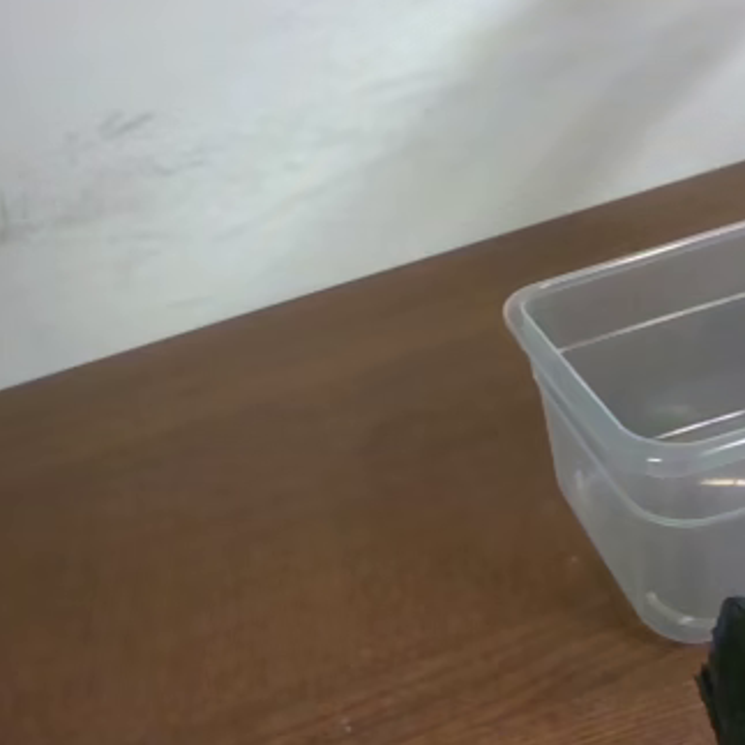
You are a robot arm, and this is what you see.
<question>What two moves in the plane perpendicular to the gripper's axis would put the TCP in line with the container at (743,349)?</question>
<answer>18.3 centimetres right, then 6.9 centimetres down</answer>
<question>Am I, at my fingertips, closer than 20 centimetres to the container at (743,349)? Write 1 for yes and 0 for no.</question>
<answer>0</answer>
